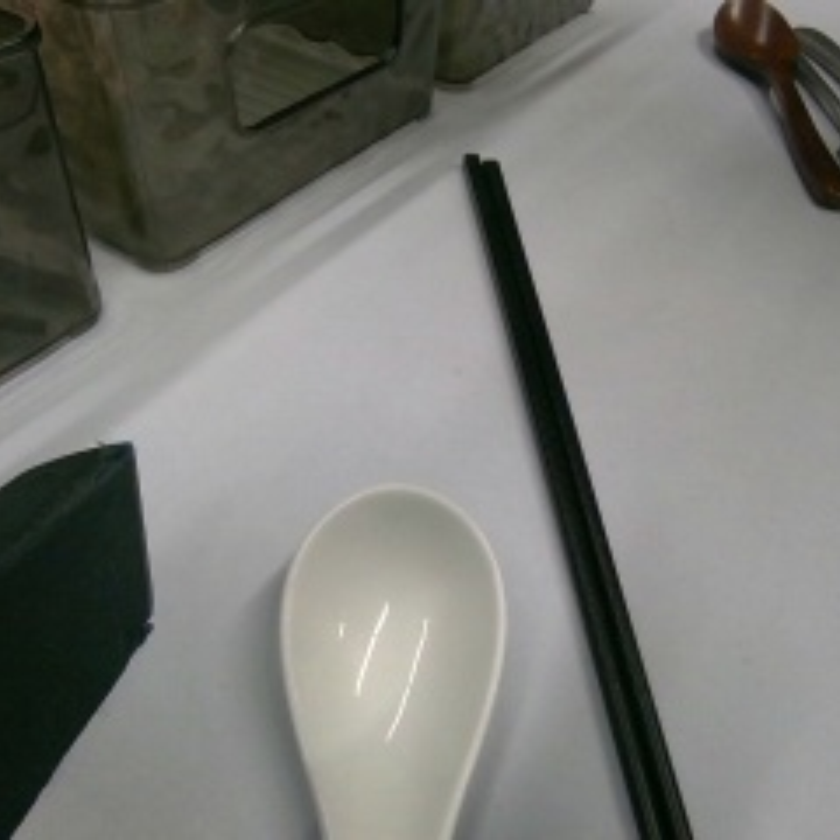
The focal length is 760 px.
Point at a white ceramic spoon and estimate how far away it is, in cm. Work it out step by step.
Position in the image: (393, 593)
Edge pixels: (285, 663), (498, 663)
Size in the image = 498 - 285 = 213 px
Actual size ~ 3.9 cm
Depth = focal length * actual size / size in the image = 760 * 3.9 / 213 = 13.9 cm
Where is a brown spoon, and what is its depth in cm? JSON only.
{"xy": [771, 61], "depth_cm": 36.2}
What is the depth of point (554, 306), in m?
0.24
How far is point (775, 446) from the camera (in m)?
0.21
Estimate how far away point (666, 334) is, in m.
0.23
